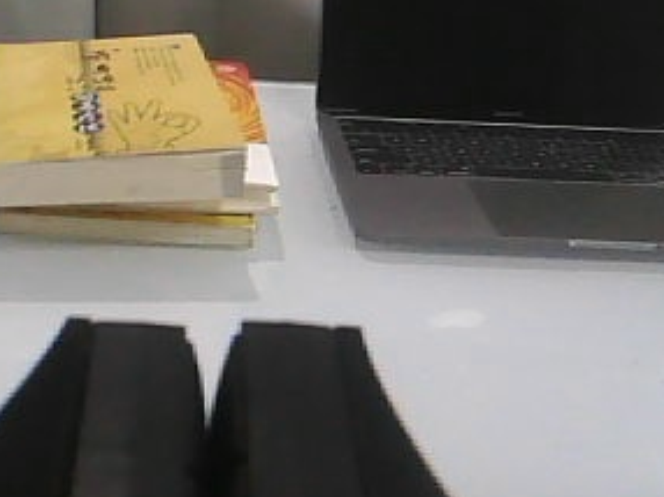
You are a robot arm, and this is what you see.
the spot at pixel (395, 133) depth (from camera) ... 830mm
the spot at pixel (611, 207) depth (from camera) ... 746mm
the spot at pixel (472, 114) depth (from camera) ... 874mm
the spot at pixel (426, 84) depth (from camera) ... 863mm
